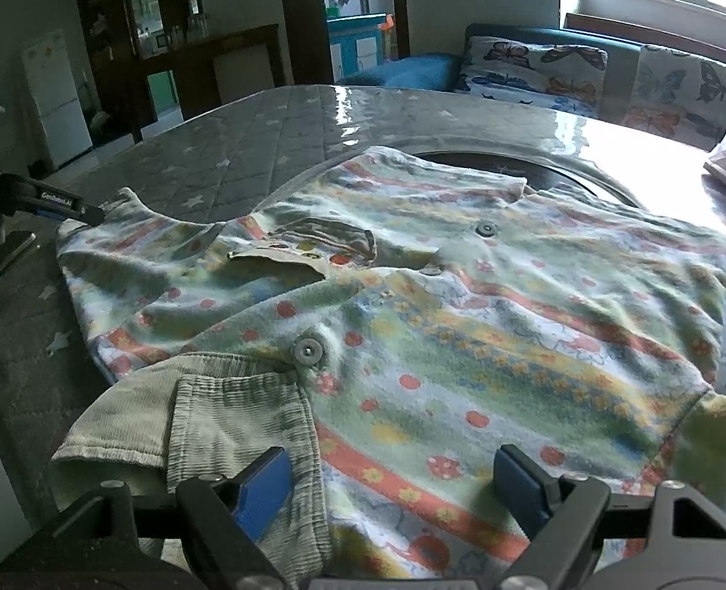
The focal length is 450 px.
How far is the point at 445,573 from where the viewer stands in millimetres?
120

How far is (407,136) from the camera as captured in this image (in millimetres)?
482

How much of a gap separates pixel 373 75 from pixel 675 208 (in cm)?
139.9

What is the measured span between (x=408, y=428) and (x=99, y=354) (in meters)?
0.173

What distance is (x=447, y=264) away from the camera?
265 mm

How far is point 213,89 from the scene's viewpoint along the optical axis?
2.977 meters

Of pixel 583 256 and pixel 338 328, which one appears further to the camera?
pixel 583 256

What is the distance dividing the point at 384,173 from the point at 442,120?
186 millimetres

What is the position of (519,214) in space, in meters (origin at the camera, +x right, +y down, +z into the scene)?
(0.113, -0.061, 0.313)

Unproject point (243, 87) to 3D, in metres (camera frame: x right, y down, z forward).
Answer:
(-0.845, -1.464, 2.846)

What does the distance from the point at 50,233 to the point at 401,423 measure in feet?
1.571

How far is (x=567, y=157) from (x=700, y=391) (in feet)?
1.061

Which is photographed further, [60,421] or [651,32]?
[651,32]

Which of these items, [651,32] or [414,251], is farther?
[651,32]

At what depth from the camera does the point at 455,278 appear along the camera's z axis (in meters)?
0.250

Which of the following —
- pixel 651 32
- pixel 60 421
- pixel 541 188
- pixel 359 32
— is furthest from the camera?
pixel 359 32

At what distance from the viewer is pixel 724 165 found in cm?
34.9

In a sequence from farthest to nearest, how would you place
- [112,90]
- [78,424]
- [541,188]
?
1. [112,90]
2. [541,188]
3. [78,424]

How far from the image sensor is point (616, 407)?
0.162 meters

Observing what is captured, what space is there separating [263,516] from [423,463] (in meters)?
0.075

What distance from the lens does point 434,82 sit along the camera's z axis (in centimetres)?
168.3

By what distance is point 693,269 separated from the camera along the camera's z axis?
0.231 m

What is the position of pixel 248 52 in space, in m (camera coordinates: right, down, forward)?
(-0.781, -1.647, 2.656)
